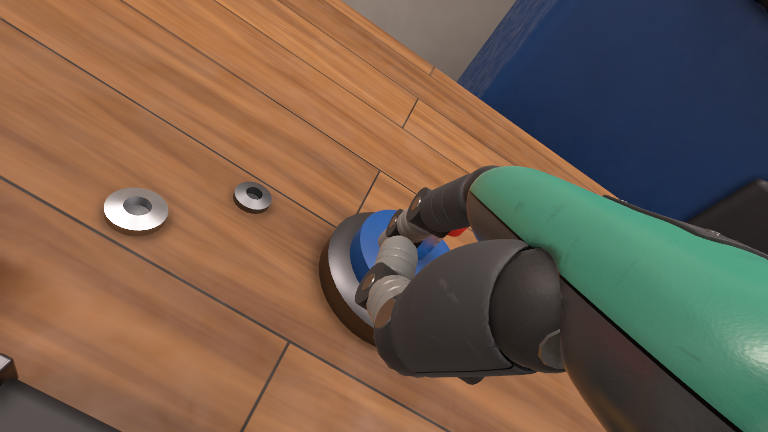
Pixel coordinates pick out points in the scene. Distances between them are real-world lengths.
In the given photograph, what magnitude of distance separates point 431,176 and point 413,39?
204.7 cm

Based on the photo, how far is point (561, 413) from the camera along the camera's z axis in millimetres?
415

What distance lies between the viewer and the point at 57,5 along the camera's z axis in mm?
419

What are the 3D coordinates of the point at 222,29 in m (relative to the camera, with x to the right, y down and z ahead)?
(-0.231, -0.266, 0.552)

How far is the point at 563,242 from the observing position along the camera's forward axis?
9.1cm

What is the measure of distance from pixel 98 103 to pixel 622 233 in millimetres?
442

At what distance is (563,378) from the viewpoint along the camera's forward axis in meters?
0.451

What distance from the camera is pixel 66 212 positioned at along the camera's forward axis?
290 mm

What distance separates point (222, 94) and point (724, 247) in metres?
0.491

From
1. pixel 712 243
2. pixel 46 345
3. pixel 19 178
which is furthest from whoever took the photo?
pixel 19 178

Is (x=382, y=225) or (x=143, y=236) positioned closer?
(x=143, y=236)

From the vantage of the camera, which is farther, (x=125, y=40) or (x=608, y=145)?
(x=608, y=145)

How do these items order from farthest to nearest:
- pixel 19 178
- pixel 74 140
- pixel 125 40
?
pixel 125 40, pixel 74 140, pixel 19 178

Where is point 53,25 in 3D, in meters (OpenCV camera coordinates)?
(-0.340, -0.196, 0.398)

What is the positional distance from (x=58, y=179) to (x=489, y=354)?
353 mm

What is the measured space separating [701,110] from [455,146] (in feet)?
2.633

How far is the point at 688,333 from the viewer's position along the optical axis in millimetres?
61

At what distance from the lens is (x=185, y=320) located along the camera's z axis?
28.4 cm

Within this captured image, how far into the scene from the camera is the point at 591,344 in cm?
7.5

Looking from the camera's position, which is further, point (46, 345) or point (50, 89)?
point (50, 89)

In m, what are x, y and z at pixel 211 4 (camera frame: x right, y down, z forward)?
(-0.259, -0.317, 0.579)

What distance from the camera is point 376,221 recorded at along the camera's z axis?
1.225 ft

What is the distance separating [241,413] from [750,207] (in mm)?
1431
